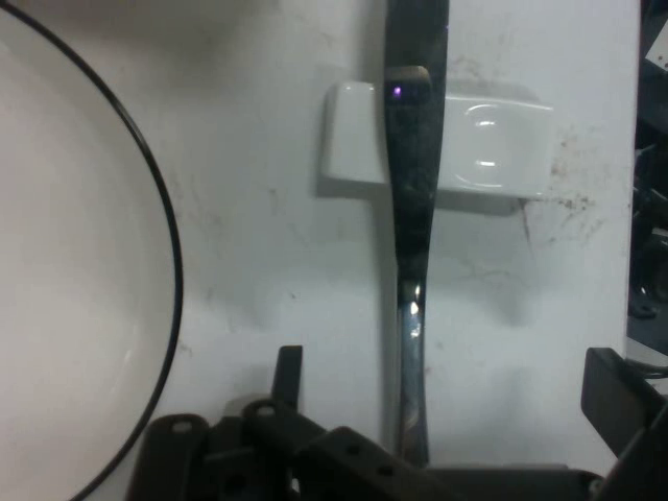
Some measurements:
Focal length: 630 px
For this image, determine the depth of the spot at x=469, y=93. (in mm) No need to be exact. 206
Estimate the distance from the camera to the spot at x=651, y=172. (in mm) No need to be exact. 499
How far is the knife at x=414, y=262 from me, looking through this camera? (in mm) No need to be exact. 208
